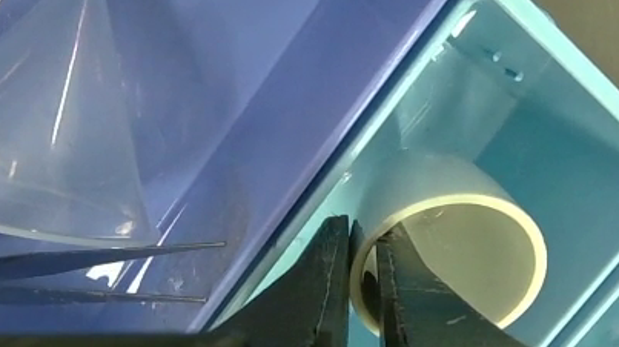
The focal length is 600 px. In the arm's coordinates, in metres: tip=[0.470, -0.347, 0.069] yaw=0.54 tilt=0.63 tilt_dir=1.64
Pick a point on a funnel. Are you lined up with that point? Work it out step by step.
Funnel: pixel (19, 149)
Spot straight below the gripper: (323, 175)
Error right in the image ≈ -0.074 m
Error up in the image ≈ 0.029 m
Image right, in the arm's axes = (cos(yaw), sin(yaw)) = (cos(0.54), sin(0.54)) = (0.858, 0.514)
Image up, in the arm's axes = (-sin(yaw), cos(yaw)) = (-0.514, 0.858)
Move = error right × image right + error up × image up = -0.074 × (0.858, 0.514) + 0.029 × (-0.514, 0.858) = (-0.078, -0.013) m
Goal = tip + move = (0.470, -0.347) + (-0.078, -0.013) = (0.392, -0.360) m
Distance to move = √((-0.078)² + (-0.013)²) = 0.079 m
Lined up (within 0.02 m)? 0.079 ≥ 0.02, so no
